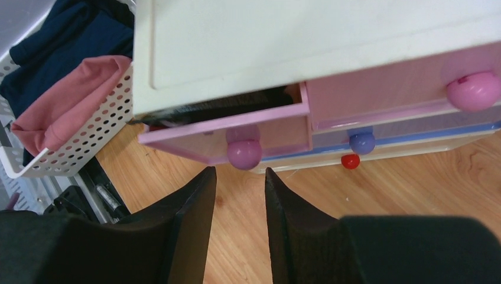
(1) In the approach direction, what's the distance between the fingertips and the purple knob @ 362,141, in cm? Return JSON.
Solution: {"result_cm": 4.2}
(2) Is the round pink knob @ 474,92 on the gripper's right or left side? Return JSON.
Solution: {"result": "right"}
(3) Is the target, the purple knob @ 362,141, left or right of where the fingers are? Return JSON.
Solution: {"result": "right"}
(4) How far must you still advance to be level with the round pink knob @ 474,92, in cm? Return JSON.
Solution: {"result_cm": 0.7}
